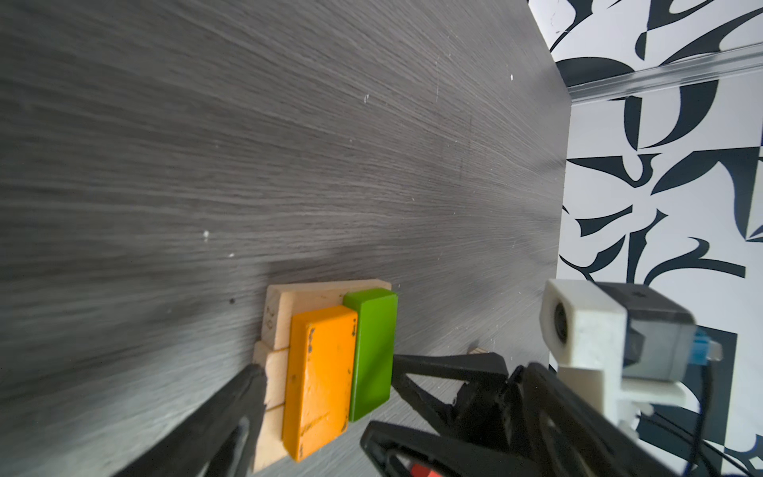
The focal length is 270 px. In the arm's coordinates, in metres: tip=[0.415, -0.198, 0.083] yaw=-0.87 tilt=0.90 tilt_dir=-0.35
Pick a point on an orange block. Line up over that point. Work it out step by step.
Orange block: pixel (322, 343)
Where the gripper would land: (320, 345)
Gap right in the image ≈ 0.001 m
Gap up in the image ≈ 0.000 m
Image right, in the arm's axes = (cos(yaw), sin(yaw)) = (cos(-0.87), sin(-0.87)) = (0.645, -0.764)
Image up, in the arm's axes = (-sin(yaw), cos(yaw)) = (0.764, 0.645)
Move = gap right × image right + gap up × image up = 0.001 × (0.645, -0.764) + 0.000 × (0.764, 0.645) = (0.001, -0.001) m
New position = tip + move = (0.415, -0.198) + (0.001, -0.001) = (0.416, -0.199) m
Distance to move = √(0.001² + (-0.001)²) = 0.001 m
Lined up already (within 0.02 m)? 0.001 < 0.02, so yes
